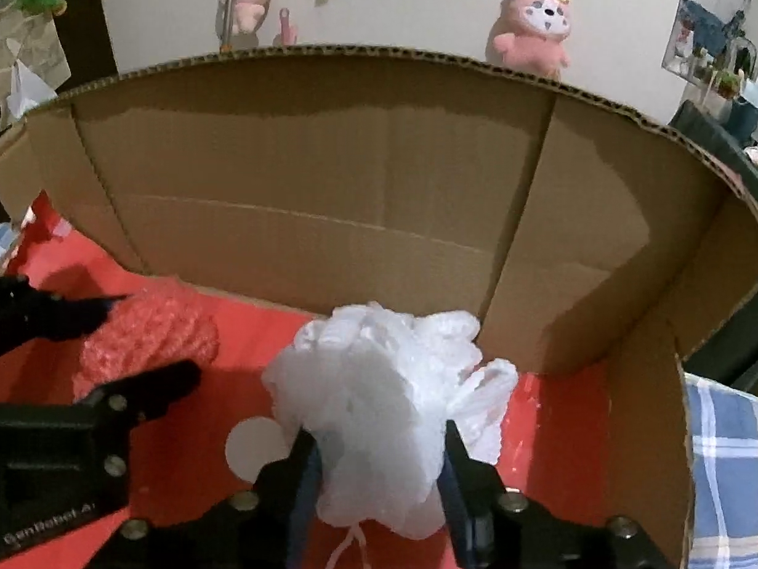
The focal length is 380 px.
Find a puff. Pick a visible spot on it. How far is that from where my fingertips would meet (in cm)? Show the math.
Where the fingertips would meet: at (379, 440), depth ~ 12.9 cm
Puff: at (376, 402), depth ~ 10.9 cm
Forward = object depth - fingertip depth = 10.9 - 12.9 = -2.0 cm
Right of the fingertips ~ -0.1 cm
Down from the fingertips ~ -1.7 cm
Distance = sqrt(forward**2 + right**2 + down**2) = sqrt((-2.0)**2 + (-0.1)**2 + (-1.7)**2) = 2.6 cm
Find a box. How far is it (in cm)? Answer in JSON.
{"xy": [314, 204], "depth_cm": 14.5}
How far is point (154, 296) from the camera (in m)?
0.18
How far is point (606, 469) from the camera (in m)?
0.13
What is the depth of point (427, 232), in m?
0.14
